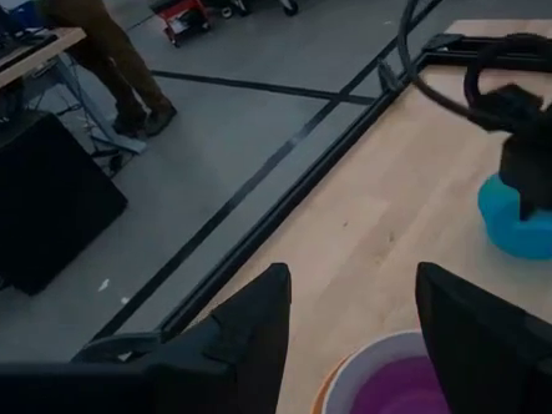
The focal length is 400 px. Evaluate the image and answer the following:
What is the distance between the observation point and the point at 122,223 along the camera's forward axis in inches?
81.12

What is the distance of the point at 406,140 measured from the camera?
626 mm

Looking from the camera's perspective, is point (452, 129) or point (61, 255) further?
point (61, 255)

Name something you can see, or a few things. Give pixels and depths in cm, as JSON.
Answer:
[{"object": "purple bowl", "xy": [399, 397], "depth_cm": 32.7}]

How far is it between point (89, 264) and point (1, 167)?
0.526m

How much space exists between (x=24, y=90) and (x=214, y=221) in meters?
1.180

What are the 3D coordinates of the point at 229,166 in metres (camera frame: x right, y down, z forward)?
(-0.227, -0.205, 2.086)

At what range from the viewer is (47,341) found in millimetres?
1681

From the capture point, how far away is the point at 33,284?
6.242 ft

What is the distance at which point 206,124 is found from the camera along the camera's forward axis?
249.3 centimetres

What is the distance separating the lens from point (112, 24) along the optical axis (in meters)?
2.226

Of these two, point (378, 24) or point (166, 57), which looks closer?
point (378, 24)

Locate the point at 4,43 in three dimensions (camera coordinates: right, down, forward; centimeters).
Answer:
(-139.0, -84.4, 224.3)

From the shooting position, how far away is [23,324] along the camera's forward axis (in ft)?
5.928

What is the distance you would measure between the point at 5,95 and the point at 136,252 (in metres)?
0.995

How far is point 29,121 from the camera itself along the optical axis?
1.812m

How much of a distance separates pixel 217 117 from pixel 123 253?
1.017m

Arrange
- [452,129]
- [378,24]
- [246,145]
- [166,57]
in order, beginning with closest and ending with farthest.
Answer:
[452,129] < [246,145] < [378,24] < [166,57]
